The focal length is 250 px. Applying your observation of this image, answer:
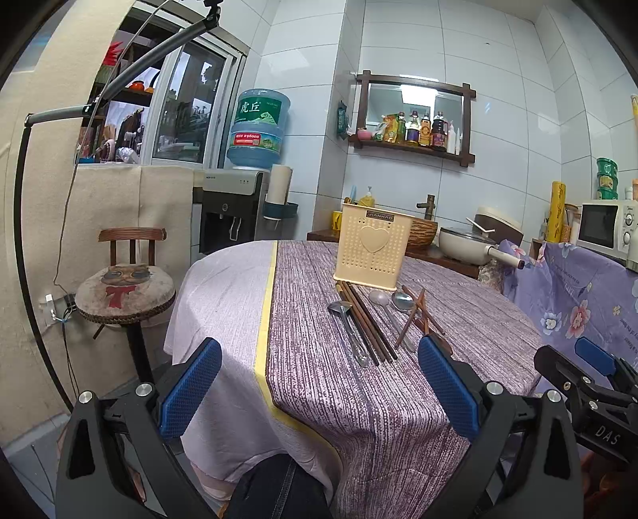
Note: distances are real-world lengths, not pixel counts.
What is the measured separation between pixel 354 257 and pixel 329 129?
0.907 meters

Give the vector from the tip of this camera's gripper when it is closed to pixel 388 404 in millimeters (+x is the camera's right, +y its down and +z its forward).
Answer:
(59, 83, 51)

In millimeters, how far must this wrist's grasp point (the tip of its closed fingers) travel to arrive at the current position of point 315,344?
143

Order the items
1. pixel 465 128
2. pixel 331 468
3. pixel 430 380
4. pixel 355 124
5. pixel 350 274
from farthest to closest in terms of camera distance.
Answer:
pixel 355 124
pixel 465 128
pixel 350 274
pixel 331 468
pixel 430 380

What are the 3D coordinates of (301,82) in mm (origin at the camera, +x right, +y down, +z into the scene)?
(-97, -982, 1022)

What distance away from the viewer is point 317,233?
111.9 cm

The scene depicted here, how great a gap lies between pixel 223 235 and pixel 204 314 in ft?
2.806

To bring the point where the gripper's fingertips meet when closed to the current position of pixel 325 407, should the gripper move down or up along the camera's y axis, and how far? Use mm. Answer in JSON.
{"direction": "down", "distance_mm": 80}

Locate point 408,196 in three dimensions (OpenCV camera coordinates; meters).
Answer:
(0.524, -0.423, 1.346)

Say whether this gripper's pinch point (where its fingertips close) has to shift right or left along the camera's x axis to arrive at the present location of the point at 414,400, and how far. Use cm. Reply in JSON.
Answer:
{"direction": "right", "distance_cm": 8.6}

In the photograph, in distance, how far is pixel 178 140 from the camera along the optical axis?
2.949ft

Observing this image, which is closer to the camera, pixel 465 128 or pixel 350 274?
pixel 350 274

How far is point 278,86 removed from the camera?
3.508 ft

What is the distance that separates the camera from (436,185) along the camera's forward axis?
127.1 cm

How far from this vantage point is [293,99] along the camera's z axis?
3.478ft

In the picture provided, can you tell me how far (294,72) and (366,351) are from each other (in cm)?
140.3

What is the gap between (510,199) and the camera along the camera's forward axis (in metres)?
1.104

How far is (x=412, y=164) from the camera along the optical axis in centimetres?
129.4

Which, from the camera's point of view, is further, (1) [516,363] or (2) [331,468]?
(1) [516,363]

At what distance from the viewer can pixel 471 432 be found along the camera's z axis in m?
0.054

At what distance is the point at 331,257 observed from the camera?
66.7 cm

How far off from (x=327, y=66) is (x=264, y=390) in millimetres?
1388

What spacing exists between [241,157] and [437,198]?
1.096 meters

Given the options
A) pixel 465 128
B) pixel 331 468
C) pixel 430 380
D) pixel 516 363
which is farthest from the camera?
pixel 465 128

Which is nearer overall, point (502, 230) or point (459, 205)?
point (502, 230)

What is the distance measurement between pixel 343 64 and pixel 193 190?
1068 millimetres

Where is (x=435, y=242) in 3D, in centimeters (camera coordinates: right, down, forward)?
(65.8, -14.2, 127.9)
